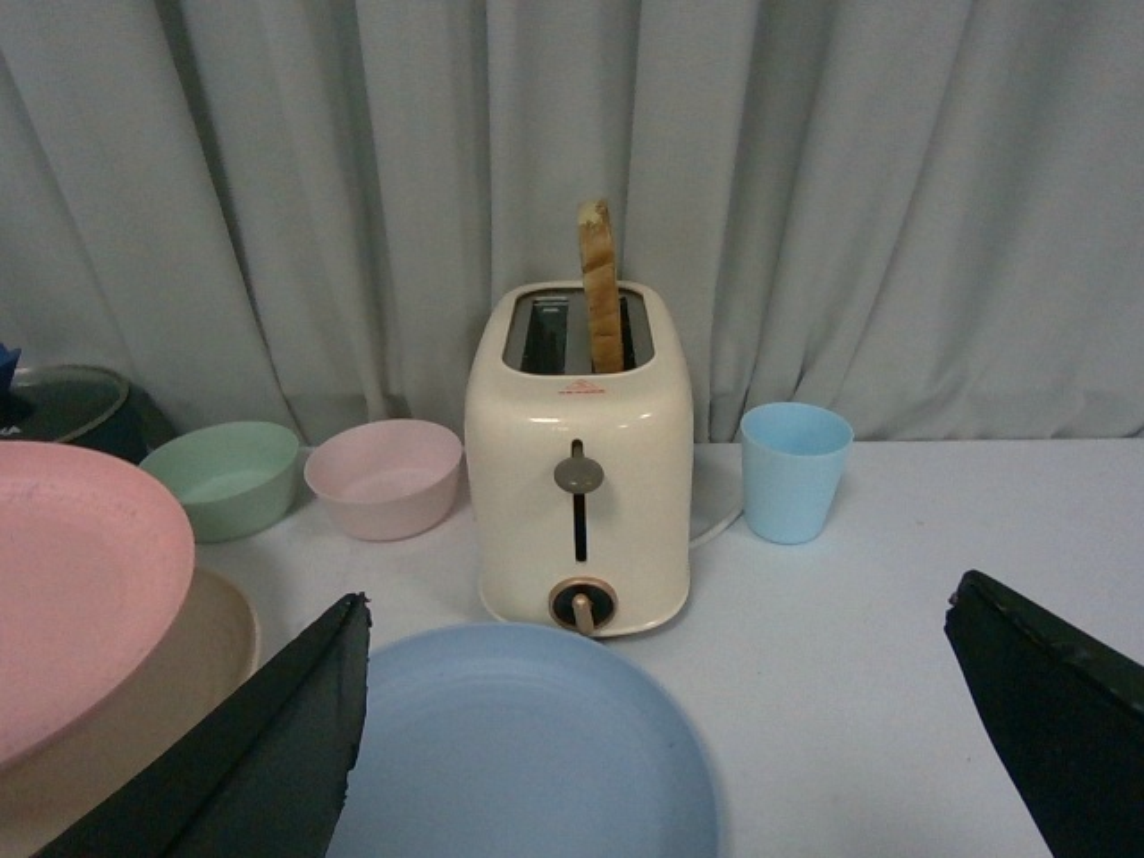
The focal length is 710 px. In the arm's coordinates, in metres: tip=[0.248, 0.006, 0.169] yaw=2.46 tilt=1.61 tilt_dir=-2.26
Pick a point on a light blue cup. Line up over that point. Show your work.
Light blue cup: pixel (796, 469)
Spot straight below the gripper: below the image
Offset right in the image: about 0.133 m
Offset up in the image: about 0.325 m
Image right, in the arm's axes = (cos(yaw), sin(yaw)) = (cos(2.46), sin(2.46)) = (-0.777, 0.630)
Image up, in the arm's axes = (-sin(yaw), cos(yaw)) = (-0.630, -0.777)
Move = offset right * image right + offset up * image up = 0.133 * (-0.777, 0.630) + 0.325 * (-0.630, -0.777) = (-0.308, -0.169) m
Target = tip + move = (0.248, 0.006) + (-0.308, -0.169) = (-0.060, -0.163) m
Length of the move = sqrt((-0.308)^2 + (-0.169)^2) = 0.351 m
Already lined up (within 0.02 m)? 0.351 >= 0.02, so no
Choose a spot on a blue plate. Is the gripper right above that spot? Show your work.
Blue plate: pixel (521, 753)
Spot straight below the gripper: below the image
Offset right in the image: about -0.042 m
Offset up in the image: about 0.168 m
Image right, in the arm's axes = (cos(yaw), sin(yaw)) = (cos(2.46), sin(2.46)) = (-0.777, 0.630)
Image up, in the arm's axes = (-sin(yaw), cos(yaw)) = (-0.630, -0.777)
Move = offset right * image right + offset up * image up = -0.042 * (-0.777, 0.630) + 0.168 * (-0.630, -0.777) = (-0.073, -0.157) m
Target = tip + move = (0.248, 0.006) + (-0.073, -0.157) = (0.175, -0.151) m
Length of the move = sqrt((-0.073)^2 + (-0.157)^2) = 0.173 m
Lined up (within 0.02 m)? 0.173 >= 0.02, so no
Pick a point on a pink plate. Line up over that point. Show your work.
Pink plate: pixel (72, 572)
Spot straight below the gripper: below the image
Offset right in the image: about -0.271 m
Offset up in the image: about 0.210 m
Image right, in the arm's axes = (cos(yaw), sin(yaw)) = (cos(2.46), sin(2.46)) = (-0.777, 0.630)
Image up, in the arm's axes = (-sin(yaw), cos(yaw)) = (-0.630, -0.777)
Move = offset right * image right + offset up * image up = -0.271 * (-0.777, 0.630) + 0.210 * (-0.630, -0.777) = (0.078, -0.334) m
Target = tip + move = (0.248, 0.006) + (0.078, -0.334) = (0.326, -0.328) m
Length of the move = sqrt(0.078^2 + (-0.334)^2) = 0.343 m
Already lined up (within 0.02 m)? 0.343 >= 0.02, so no
